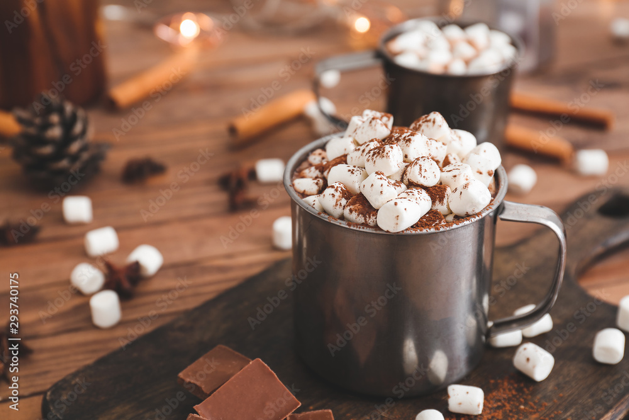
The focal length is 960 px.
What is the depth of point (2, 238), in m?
0.485
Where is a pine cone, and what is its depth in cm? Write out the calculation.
Pixel: (56, 143)
Endpoints: (31, 107), (83, 181)
Size in pixels = sqrt((83 - 31)**2 + (181 - 107)**2) = 90 px
True size ~ 4.9 cm
Distance = focal length * true size / size in pixels = 960 * 4.9 / 90 = 52.3 cm
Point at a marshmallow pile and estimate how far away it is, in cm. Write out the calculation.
Pixel: (398, 174)
Endpoints: (294, 177), (498, 166)
Size in pixels = sqrt((498 - 294)**2 + (177 - 166)**2) = 204 px
True size ~ 7.7 cm
Distance = focal length * true size / size in pixels = 960 * 7.7 / 204 = 36.2 cm
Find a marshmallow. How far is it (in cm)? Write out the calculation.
Pixel: (400, 214)
Endpoints: (377, 221), (429, 204)
Size in pixels = sqrt((429 - 377)**2 + (221 - 204)**2) = 55 px
True size ~ 1.9 cm
Distance = focal length * true size / size in pixels = 960 * 1.9 / 55 = 33.2 cm
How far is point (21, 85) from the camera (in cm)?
57.2
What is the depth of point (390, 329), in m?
0.362
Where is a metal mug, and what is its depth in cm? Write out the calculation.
Pixel: (400, 293)
Endpoints: (295, 306), (563, 272)
Size in pixels = sqrt((563 - 295)**2 + (306 - 272)**2) = 270 px
True size ~ 10.3 cm
Distance = focal length * true size / size in pixels = 960 * 10.3 / 270 = 36.6 cm
